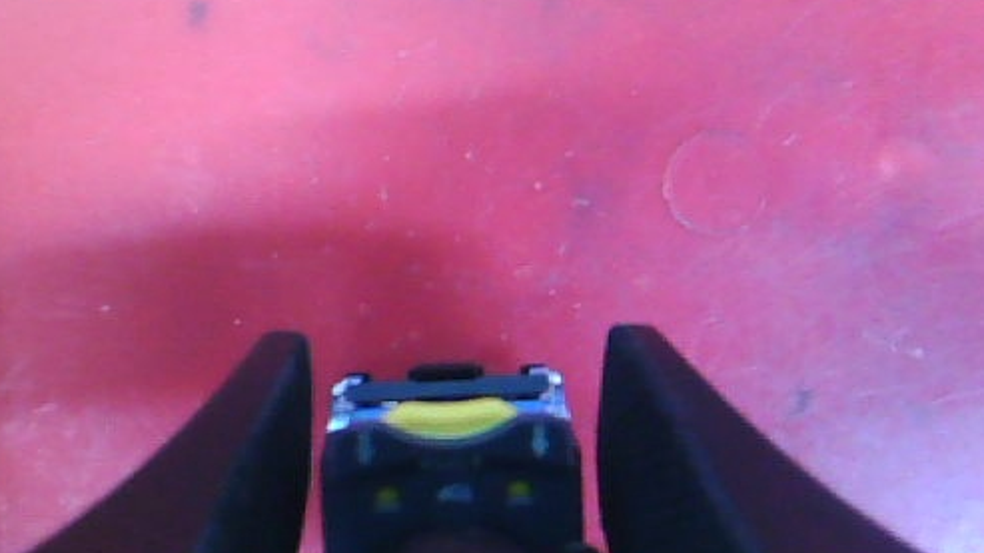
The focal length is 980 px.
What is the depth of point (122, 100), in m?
0.150
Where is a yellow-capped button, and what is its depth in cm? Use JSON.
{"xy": [460, 418], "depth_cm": 11.4}
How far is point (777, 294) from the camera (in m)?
0.149
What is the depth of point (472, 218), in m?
0.148
